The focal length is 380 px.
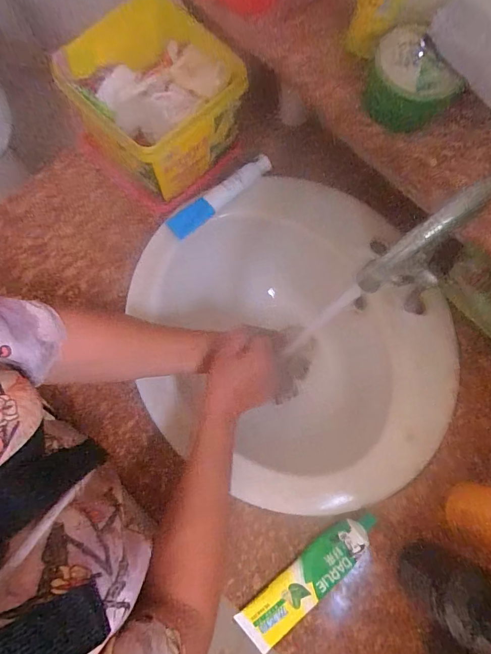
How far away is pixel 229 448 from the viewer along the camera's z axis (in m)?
0.402

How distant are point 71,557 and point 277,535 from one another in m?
0.308

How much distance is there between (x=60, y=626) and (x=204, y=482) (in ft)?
0.661

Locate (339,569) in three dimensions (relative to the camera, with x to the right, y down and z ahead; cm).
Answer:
(11.8, 30.4, 44.4)

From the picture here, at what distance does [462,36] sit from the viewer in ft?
1.255

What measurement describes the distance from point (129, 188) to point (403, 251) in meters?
0.451

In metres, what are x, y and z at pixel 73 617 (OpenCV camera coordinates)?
(-0.091, 0.155, 0.191)

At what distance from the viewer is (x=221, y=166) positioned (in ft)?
2.200

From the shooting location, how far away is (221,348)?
1.501ft

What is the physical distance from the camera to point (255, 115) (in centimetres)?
61.9

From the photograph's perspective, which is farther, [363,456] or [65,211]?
[65,211]

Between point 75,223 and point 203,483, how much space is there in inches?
17.34

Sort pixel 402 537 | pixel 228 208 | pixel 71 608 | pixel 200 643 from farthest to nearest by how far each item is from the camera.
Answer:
pixel 228 208 > pixel 402 537 > pixel 200 643 > pixel 71 608

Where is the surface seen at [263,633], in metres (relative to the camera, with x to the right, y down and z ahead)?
(0.022, 0.376, 0.430)

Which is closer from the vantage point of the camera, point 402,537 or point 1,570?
point 1,570

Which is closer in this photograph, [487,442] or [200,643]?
[200,643]

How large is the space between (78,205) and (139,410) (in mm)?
329

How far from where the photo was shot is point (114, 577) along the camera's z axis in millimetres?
241

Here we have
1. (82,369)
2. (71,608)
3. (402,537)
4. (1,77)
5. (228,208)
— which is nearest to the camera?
(71,608)

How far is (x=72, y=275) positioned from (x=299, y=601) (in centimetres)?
53.3

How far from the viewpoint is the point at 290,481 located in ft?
1.592

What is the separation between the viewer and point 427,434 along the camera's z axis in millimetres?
495

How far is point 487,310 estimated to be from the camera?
551mm
